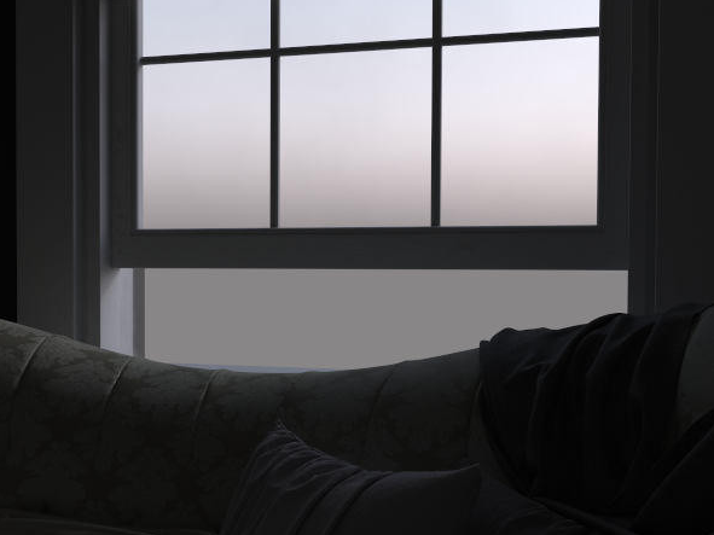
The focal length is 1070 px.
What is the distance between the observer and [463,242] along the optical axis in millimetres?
2571

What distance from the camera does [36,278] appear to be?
287cm

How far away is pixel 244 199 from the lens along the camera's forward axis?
2791 mm

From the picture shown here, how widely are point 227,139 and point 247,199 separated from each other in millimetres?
167

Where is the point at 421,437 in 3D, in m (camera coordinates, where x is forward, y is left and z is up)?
(1.94, -0.12, -0.31)

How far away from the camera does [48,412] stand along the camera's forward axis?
223cm

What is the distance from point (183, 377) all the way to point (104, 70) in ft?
3.29

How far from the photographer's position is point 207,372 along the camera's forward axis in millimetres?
2293

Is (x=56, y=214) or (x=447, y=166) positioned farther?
(x=56, y=214)

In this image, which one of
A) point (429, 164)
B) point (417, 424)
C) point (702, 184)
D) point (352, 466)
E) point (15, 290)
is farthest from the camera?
point (15, 290)

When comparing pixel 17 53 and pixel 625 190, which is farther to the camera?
pixel 17 53

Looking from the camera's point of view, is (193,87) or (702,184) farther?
(193,87)

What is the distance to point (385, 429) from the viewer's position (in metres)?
1.98

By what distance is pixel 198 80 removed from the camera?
2.84 m

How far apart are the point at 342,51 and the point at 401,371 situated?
966 millimetres

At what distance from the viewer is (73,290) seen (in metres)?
2.83

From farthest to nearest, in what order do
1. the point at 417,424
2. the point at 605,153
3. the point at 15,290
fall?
the point at 15,290 → the point at 605,153 → the point at 417,424

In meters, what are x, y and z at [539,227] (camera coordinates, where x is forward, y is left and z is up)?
(2.52, -0.43, 0.09)

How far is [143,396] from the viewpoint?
2225 mm

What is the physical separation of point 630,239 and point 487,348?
0.55m

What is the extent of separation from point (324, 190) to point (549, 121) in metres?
0.59

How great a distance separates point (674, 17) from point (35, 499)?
5.55 feet

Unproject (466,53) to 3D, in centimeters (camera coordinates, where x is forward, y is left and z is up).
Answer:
(260, -27, 51)
